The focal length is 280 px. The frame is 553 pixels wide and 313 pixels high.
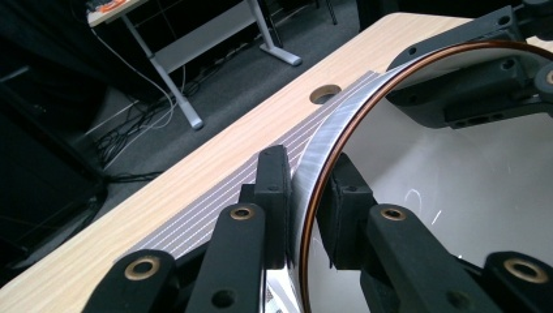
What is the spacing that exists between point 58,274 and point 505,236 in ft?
1.570

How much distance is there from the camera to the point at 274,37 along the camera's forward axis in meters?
2.224

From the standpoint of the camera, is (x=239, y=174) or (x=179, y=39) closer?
(x=239, y=174)

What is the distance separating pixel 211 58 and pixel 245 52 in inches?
10.86

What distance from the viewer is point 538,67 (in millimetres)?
81

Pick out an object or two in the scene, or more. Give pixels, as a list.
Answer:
- wall [307, 189]

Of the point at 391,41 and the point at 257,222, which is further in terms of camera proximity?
the point at 391,41

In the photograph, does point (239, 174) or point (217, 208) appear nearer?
point (217, 208)

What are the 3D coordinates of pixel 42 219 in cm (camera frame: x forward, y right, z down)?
(134.8, -112.5, 30.3)

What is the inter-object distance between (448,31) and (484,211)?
0.279ft

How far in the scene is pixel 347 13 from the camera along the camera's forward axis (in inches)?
84.25

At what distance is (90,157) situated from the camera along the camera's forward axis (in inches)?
61.23

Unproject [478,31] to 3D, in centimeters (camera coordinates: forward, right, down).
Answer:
(9.1, 6.5, -4.0)

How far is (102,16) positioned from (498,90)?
4.947 ft

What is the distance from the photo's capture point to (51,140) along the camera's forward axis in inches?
49.93

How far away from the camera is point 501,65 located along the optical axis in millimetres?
82

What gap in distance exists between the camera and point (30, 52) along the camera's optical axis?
156.5 centimetres

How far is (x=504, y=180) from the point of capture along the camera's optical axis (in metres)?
0.121
